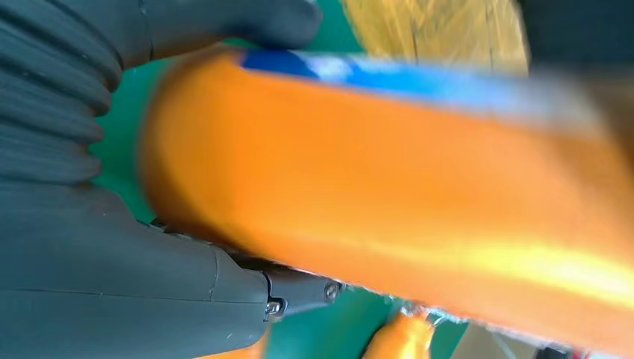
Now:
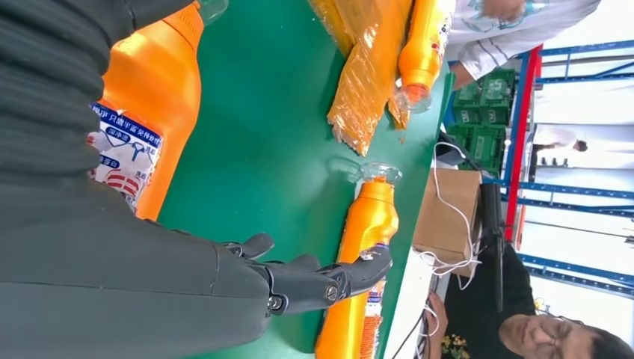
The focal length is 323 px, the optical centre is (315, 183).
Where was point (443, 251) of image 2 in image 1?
out of view
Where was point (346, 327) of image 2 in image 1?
out of view
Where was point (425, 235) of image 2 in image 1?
out of view
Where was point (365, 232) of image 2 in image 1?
out of view
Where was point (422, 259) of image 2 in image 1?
out of view
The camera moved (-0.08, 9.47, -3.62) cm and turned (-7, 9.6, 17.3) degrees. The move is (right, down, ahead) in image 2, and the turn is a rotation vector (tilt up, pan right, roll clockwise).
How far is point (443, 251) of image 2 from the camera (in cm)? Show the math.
In image 1: out of view, so can't triangulate
Depth by eye: about 69.8 cm
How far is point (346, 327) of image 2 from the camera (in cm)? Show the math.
In image 1: out of view, so can't triangulate
Depth by eye: about 39.9 cm
